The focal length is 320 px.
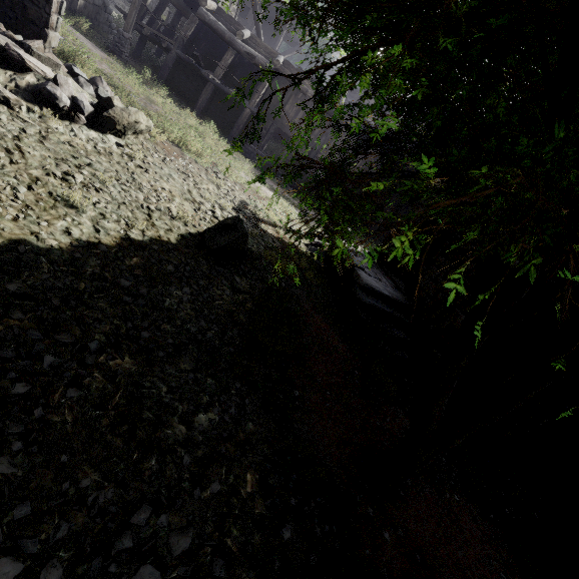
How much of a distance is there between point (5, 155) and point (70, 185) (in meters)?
0.99

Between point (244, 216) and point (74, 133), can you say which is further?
point (244, 216)

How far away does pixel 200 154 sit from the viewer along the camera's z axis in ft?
40.8

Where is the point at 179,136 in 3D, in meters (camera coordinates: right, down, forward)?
(-4.06, -5.72, 11.67)

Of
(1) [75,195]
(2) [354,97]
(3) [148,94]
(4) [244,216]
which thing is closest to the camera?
(1) [75,195]

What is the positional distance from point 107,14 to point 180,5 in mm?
4279

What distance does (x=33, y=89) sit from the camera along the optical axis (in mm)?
6677

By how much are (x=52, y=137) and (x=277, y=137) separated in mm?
25672

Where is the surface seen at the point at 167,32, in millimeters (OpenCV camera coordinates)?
(-8302, -17648, 21215)

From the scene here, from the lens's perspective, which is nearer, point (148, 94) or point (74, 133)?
point (74, 133)

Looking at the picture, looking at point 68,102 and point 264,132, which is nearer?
point 68,102

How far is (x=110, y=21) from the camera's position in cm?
1819

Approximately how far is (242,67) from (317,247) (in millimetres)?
13883

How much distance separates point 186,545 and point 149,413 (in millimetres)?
1392

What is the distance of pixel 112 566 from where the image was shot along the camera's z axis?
2.77 metres

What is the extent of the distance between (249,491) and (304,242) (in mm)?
9767

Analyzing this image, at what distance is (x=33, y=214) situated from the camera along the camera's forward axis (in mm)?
4864

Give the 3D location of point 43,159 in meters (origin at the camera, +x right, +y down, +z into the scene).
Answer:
(-4.61, -2.46, 5.90)

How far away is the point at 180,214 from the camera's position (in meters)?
7.76

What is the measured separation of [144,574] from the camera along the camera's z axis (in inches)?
112

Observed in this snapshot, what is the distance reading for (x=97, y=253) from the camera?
514cm

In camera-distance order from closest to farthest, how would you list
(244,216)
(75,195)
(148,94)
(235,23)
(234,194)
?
(75,195) → (244,216) → (234,194) → (148,94) → (235,23)

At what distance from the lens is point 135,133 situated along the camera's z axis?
887 centimetres
